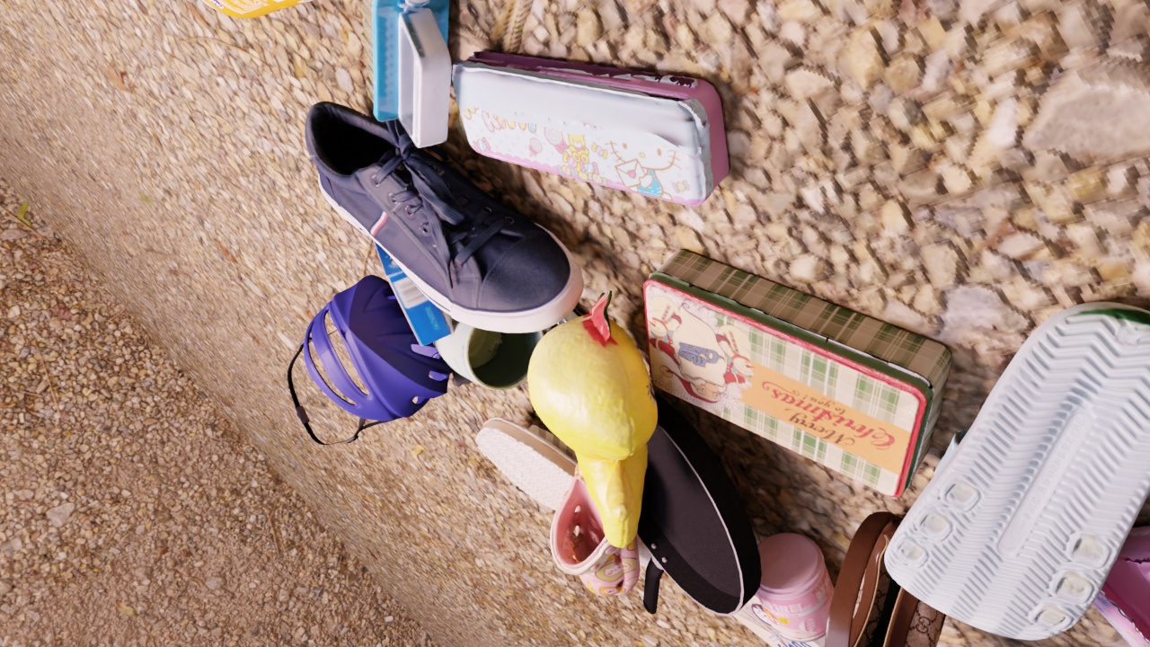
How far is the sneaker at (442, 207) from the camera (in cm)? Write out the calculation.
Opposite edges: (306, 119), (575, 307)
True span across the line of sight ≈ 26.6 cm
Span in pixels = sqrt((575 - 306)^2 + (307 - 119)^2) = 328 px
Focal length ≈ 820 px
Depth = focal length * true span / span in pixels = 820 * 26.6 / 328 = 66.5 cm
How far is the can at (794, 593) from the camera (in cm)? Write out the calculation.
Opposite edges: (795, 533), (795, 641)
True span across the line of sight ≈ 9.7 cm
Span in pixels = 641 - 533 = 108 px
Depth = focal length * true span / span in pixels = 820 * 9.7 / 108 = 73.6 cm
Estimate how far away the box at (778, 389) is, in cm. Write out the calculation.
Opposite edges: (644, 317), (935, 424)
True span across the line of sight ≈ 21.3 cm
Span in pixels = sqrt((935 - 644)^2 + (424 - 317)^2) = 310 px
Depth = focal length * true span / span in pixels = 820 * 21.3 / 310 = 56.3 cm
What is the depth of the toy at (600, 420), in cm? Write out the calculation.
Opposite edges: (537, 343), (636, 533)
True span across the line of sight ≈ 16.9 cm
Span in pixels = sqrt((636 - 537)^2 + (533 - 343)^2) = 214 px
Depth = focal length * true span / span in pixels = 820 * 16.9 / 214 = 64.8 cm
